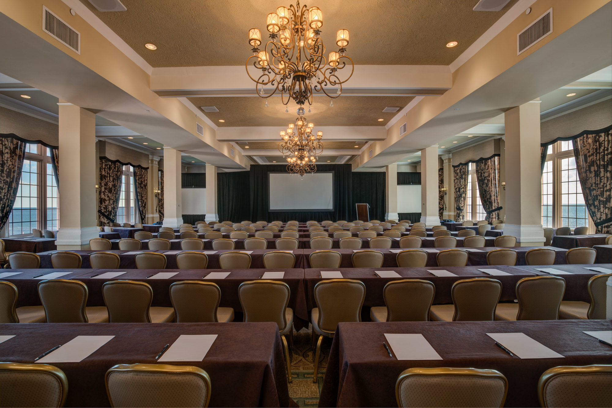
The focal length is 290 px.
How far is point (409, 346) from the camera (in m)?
1.590
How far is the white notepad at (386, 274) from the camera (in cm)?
325.4
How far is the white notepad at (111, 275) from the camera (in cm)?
331.0
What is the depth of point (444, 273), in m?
3.271
